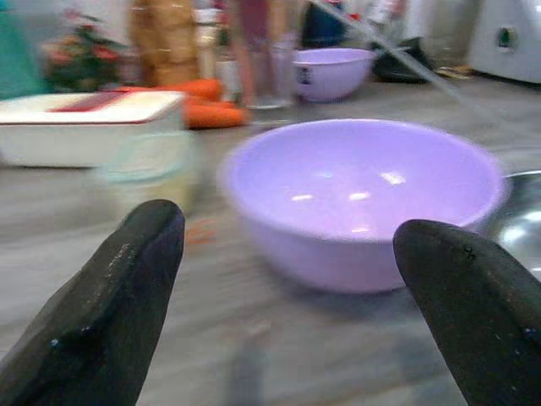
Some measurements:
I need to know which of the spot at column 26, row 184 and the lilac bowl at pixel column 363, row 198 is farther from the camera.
spot at column 26, row 184
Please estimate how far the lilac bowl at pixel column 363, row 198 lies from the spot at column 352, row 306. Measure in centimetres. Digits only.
8.0
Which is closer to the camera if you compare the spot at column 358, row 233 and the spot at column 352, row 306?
spot at column 352, row 306
